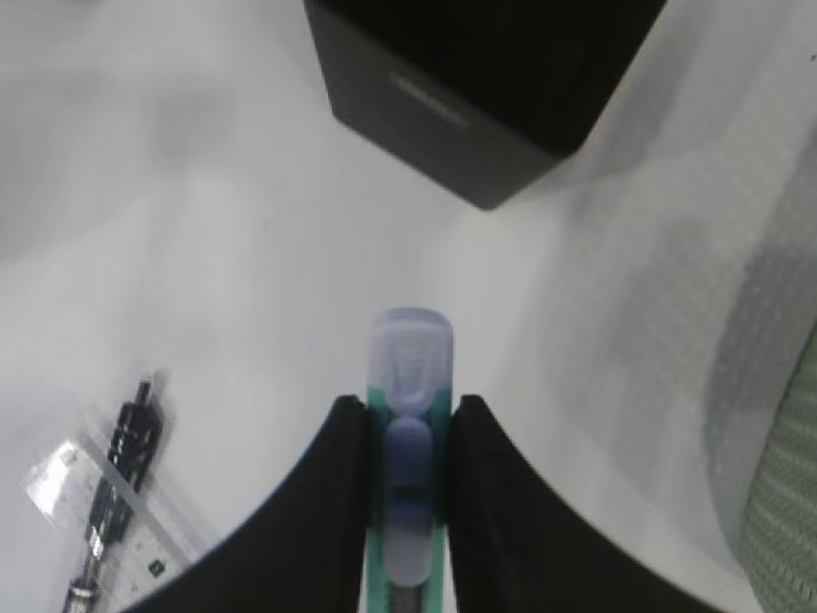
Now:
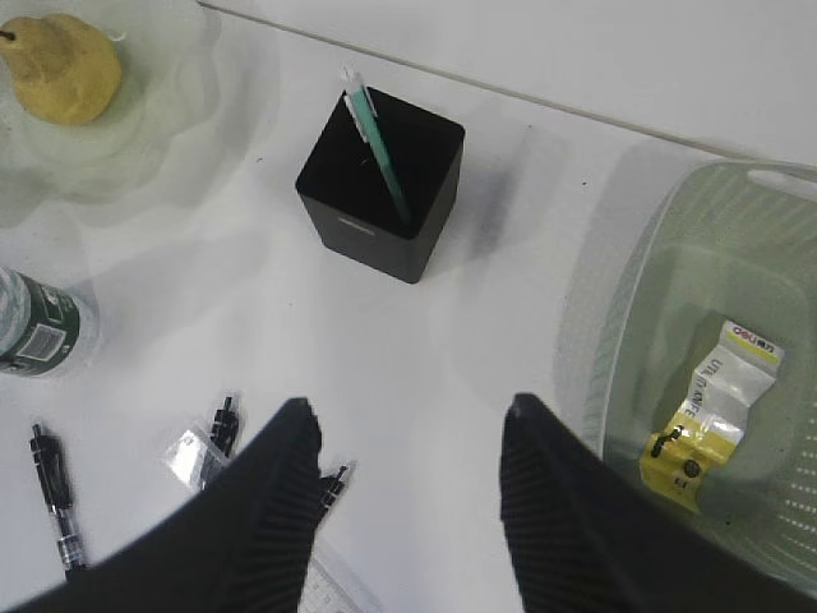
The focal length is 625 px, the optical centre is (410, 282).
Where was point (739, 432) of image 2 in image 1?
out of view
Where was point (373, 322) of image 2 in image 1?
[410, 272]
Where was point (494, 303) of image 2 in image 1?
[625, 263]
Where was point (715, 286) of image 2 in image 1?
out of view
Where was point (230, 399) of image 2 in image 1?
[147, 385]
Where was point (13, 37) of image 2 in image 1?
out of view
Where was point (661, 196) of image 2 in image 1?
out of view
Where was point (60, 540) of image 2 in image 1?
out of view
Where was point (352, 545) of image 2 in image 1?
out of view
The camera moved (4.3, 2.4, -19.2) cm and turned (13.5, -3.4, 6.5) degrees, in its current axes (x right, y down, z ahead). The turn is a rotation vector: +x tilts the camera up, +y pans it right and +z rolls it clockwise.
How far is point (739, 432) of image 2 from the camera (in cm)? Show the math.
Same point in image 1: out of view, so can't triangulate
Depth by eye ≈ 37.5 cm
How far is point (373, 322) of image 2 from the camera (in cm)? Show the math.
Same point in image 1: (410, 272)
Lens distortion: small
With the camera's turn undone = (410, 272) rotated by (-13.5, 3.4, -6.5) degrees = (455, 419)
Parallax in y = 419 - 322 = 97 px
Pixels from centre = 419 - 282 = 137 px
Depth = (focal length · move down - pixels from centre · move ahead) / parallax = (625 · 2.4 - 137 · (-19.2)) / 97 = (1500 - (-2630.4)) / 97 = 4130.4 / 97 = 42.6 cm
